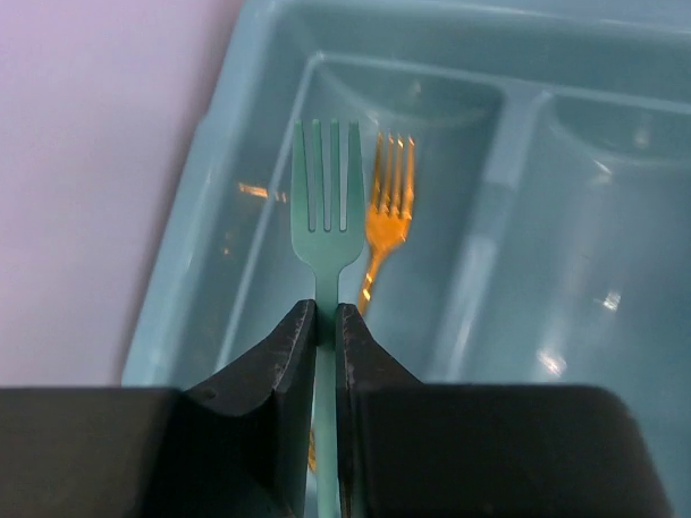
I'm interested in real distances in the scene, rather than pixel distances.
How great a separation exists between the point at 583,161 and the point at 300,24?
15.2 centimetres

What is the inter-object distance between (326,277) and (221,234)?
0.093 m

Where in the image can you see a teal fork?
(329,210)

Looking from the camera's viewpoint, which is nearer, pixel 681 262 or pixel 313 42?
pixel 681 262

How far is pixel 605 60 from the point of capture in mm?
181

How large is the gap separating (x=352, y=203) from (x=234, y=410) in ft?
0.324

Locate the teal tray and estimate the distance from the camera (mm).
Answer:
(496, 130), 207 mm

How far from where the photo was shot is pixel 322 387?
0.132 metres

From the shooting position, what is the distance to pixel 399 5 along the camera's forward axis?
0.629 feet

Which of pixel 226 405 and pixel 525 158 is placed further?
pixel 525 158

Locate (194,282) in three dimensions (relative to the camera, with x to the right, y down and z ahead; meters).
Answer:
(-0.071, 0.011, 0.207)

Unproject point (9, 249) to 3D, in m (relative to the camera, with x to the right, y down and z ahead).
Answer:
(-0.119, -0.003, 0.155)

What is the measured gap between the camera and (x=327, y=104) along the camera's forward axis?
244 mm

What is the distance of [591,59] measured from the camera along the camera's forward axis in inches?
7.19

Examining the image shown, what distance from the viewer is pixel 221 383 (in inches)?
3.15

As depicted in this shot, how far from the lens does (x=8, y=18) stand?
0.140 m

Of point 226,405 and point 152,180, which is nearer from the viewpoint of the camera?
point 226,405

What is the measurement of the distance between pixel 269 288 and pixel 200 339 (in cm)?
4.6

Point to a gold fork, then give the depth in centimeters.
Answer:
[388,204], 24.3 centimeters

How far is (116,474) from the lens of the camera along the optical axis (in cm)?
3.0
